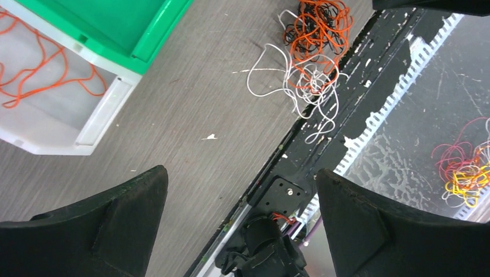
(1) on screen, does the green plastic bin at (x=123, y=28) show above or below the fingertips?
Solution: The green plastic bin at (x=123, y=28) appears above the fingertips in the shot.
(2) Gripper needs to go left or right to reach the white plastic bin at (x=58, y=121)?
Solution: For alignment with the white plastic bin at (x=58, y=121), the direction of travel is left.
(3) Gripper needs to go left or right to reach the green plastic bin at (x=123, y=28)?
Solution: For alignment with the green plastic bin at (x=123, y=28), the direction of travel is left.
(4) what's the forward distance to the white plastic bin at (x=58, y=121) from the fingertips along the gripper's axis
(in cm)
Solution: To be level with the white plastic bin at (x=58, y=121), the gripper must still advance 13.2cm.
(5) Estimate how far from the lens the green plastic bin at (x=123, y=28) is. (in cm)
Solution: Measured from the camera, the green plastic bin at (x=123, y=28) is 29.5cm away.
